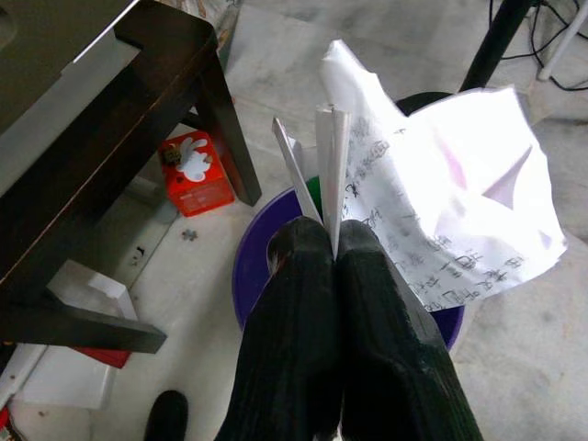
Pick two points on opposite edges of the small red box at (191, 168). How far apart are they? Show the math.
Real size: about 15.6 cm
Opposite edges: (181, 136), (205, 209)
Apparent size = sqrt((205 - 181)^2 + (209 - 136)^2) = 77 px
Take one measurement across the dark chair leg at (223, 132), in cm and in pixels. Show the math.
Real size: about 4.6 cm
Opposite edges: (212, 136), (240, 128)
Apparent size = sqrt((240 - 212)^2 + (136 - 128)^2) = 29 px
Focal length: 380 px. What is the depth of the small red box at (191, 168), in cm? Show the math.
Distance from the camera = focal length * real size / apparent size = 380 * 15.6 / 77 = 77.0 cm
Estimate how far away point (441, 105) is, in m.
0.123
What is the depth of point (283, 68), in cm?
92.6
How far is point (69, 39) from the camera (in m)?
0.257
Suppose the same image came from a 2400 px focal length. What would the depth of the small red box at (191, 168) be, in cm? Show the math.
Distance from the camera = focal length * real size / apparent size = 2400 * 15.6 / 77 = 486.2 cm
